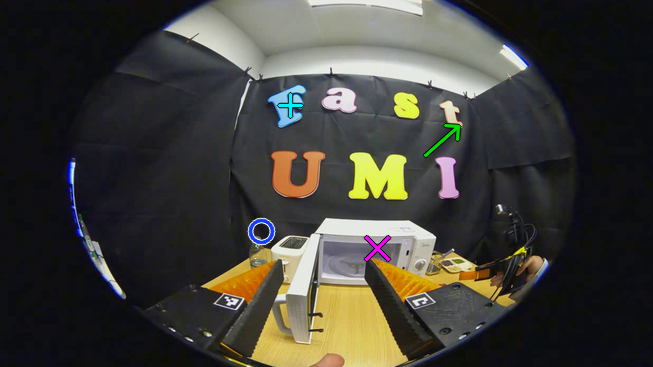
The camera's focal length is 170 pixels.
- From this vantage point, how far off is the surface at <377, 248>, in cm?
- About 56 cm
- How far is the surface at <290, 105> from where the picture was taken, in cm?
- About 95 cm
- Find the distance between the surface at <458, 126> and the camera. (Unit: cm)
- About 85 cm
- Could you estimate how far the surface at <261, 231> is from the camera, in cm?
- About 89 cm
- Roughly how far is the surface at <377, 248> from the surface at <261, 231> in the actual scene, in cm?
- About 66 cm
